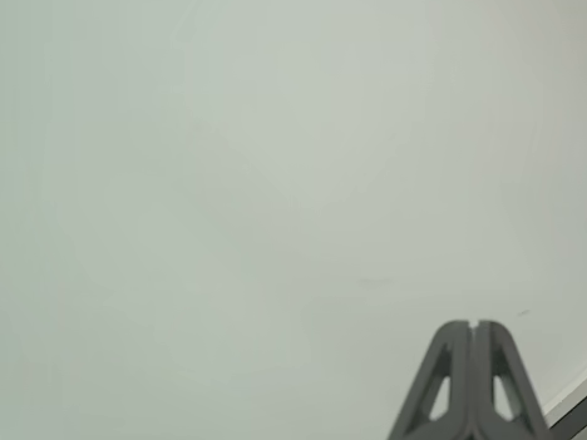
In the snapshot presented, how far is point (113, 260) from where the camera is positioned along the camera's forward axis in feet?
2.56

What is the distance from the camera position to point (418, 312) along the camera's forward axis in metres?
0.72

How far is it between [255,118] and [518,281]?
33.2 centimetres

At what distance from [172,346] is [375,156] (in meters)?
0.36

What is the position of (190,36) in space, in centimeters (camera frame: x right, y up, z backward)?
(-9.0, 16.8, -64.5)

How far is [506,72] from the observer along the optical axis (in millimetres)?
581

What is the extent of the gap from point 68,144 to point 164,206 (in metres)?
0.11

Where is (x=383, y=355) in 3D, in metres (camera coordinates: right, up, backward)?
(0.106, -0.168, -0.763)

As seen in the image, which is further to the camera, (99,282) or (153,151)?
(99,282)

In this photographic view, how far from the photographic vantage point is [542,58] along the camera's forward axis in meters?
0.57

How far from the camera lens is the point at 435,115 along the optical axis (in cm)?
61.7

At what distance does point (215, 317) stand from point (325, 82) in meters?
0.32

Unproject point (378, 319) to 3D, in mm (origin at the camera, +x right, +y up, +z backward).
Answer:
(97, -118, -740)

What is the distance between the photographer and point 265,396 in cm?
83.3

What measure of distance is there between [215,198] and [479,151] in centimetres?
28.6

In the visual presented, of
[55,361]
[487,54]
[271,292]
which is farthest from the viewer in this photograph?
[55,361]

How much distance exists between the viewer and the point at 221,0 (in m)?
0.62

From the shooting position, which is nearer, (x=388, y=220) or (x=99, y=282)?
(x=388, y=220)

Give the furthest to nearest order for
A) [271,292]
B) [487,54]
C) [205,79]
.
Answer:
[271,292] > [205,79] > [487,54]

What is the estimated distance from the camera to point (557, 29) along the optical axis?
552 millimetres

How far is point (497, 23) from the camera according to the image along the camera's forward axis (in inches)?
22.23

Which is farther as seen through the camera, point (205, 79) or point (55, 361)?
point (55, 361)

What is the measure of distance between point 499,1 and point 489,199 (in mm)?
196
